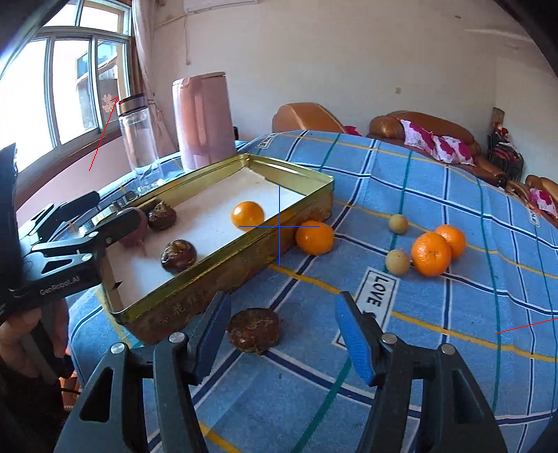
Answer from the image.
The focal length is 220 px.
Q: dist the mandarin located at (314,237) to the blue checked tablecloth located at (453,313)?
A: 16.6 cm
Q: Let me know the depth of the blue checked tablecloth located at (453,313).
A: 14.8 cm
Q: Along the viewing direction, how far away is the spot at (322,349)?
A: 14.4 cm
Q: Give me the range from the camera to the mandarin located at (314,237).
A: 21.1 cm
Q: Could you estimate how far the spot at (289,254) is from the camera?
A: 22.8 cm
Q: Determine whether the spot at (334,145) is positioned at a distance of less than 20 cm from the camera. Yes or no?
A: no
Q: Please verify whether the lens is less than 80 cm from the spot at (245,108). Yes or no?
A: no
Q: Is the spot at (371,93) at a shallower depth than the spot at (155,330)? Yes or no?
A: no
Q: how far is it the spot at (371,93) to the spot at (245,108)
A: 152.5 cm
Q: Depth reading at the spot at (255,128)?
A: 220.8 cm
